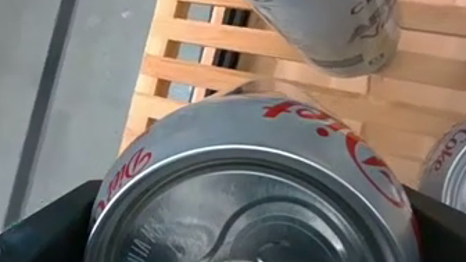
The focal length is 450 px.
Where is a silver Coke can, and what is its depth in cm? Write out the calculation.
Position in the image: (251, 259)
Opposite edges: (93, 230), (413, 230)
Apparent size = 413 - 93 = 320 px
True size ≈ 5.7 cm
Depth = focal length * true size / apparent size = 450 * 5.7 / 320 = 8.0 cm
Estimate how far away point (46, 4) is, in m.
1.689
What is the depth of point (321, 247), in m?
0.076
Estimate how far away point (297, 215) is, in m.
0.076
